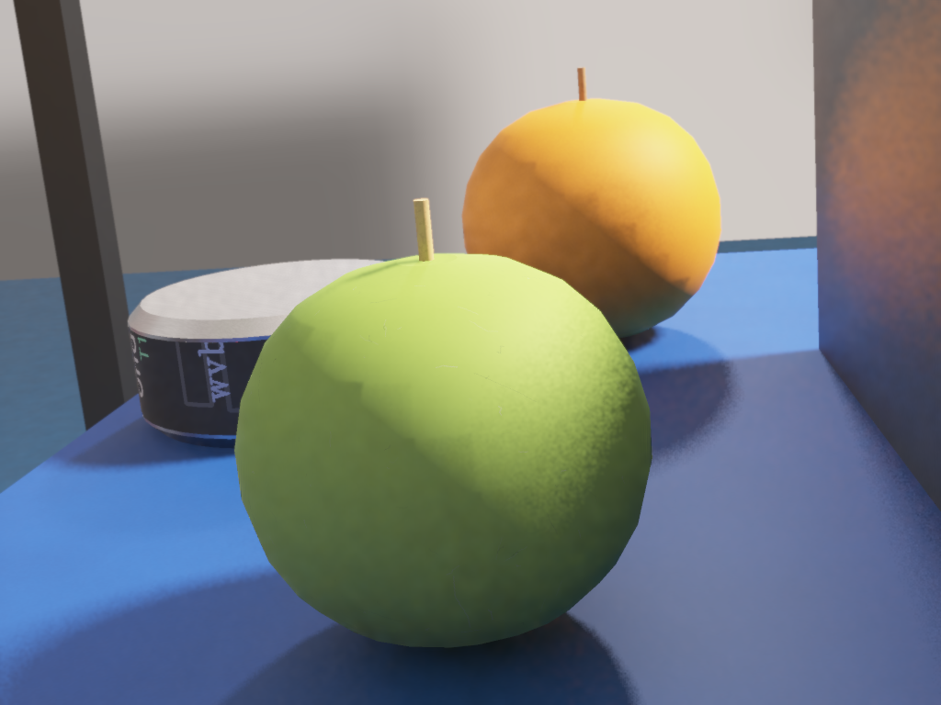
What's the distance to the surface at (843, 627) from the camera position?
Approximately 0.221 m.

What's the distance to the surface at (28, 527) from the camera position?
Approximately 0.300 m.

What's the distance to the surface at (279, 501) from the camera position?
Approximately 0.204 m.

What's the distance to the surface at (756, 240) from the camera position?
Approximately 4.576 m.

